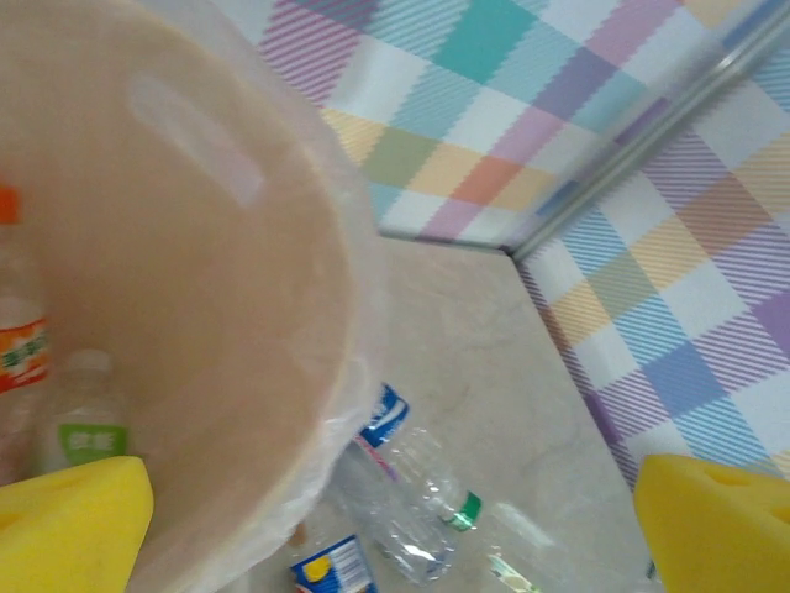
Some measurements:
Q: Is the part of the bin at 185,309 lost if only the right half of the frame is kept?
Options: no | yes
A: yes
Q: If the green-labelled bottle at 89,433 gets towed away from the middle of the image, which side goes first, left or right?
Options: right | left
A: left
